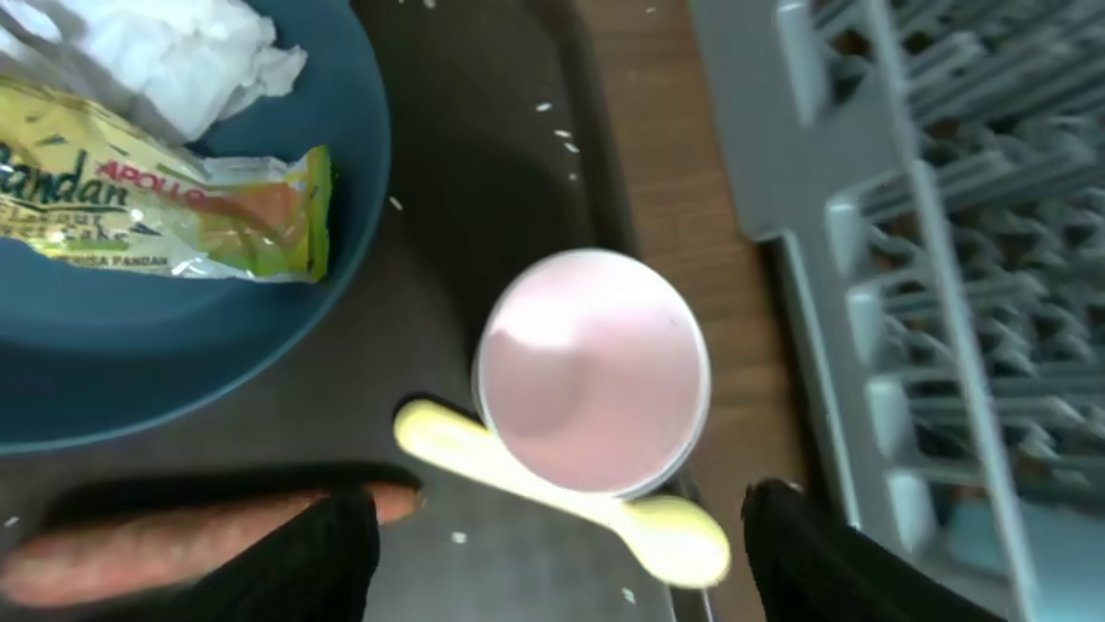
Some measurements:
Question: To move the wrapper farther from the middle of the picture, which way would it have to go, left or right?
Answer: Left

Question: Should I tell a person facing the camera to turn to their left from the wrapper to find the pink cup?
Answer: Yes

Question: If the robot collected items in top-down order as shown in the photo, which of the pink cup or the wrapper would be collected earlier?
Answer: The wrapper

